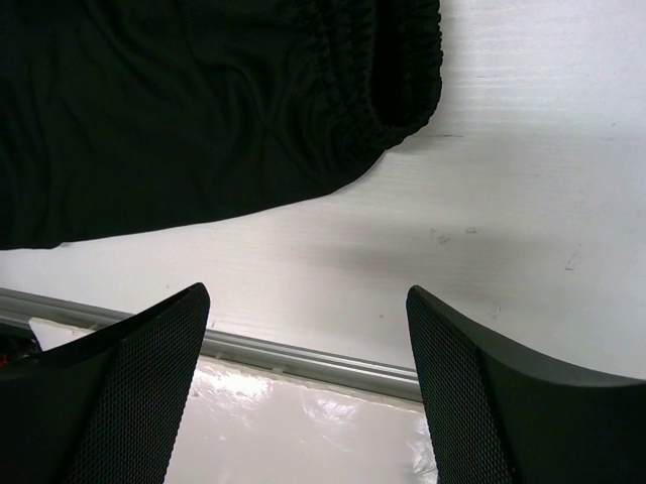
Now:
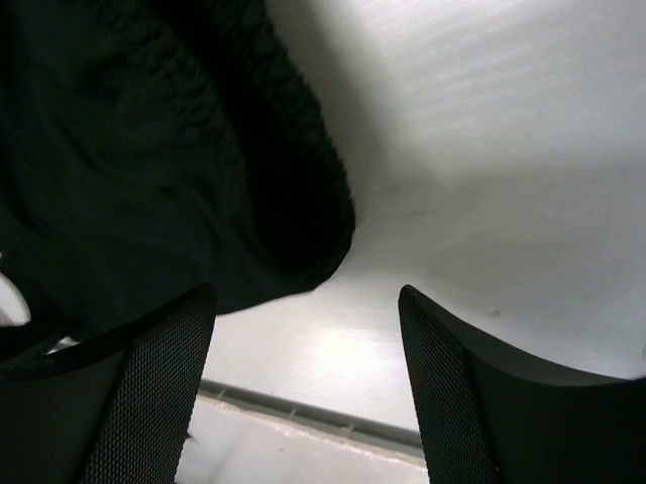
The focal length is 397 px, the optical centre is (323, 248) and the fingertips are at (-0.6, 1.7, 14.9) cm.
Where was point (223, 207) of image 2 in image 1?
[283, 92]
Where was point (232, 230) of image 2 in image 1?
[285, 119]
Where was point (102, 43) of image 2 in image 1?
out of view
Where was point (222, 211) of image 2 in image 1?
[281, 96]
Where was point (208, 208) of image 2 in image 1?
[259, 94]
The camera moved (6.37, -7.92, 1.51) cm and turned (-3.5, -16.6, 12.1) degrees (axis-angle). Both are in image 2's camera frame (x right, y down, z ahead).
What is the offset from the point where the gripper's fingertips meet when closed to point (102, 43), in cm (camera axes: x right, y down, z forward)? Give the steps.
Match in image 1: out of view, so can't triangulate
Estimated depth ≈ 15.3 cm
Right of the camera ≈ -8.7 cm
Down from the camera ≈ -8.0 cm
Offset = (right, down, depth) − fingertips = (-8.7, -8.0, 15.3) − (-0.6, 1.7, 14.9) = (-8.1, -9.7, 0.4) cm
Between the fingers? no
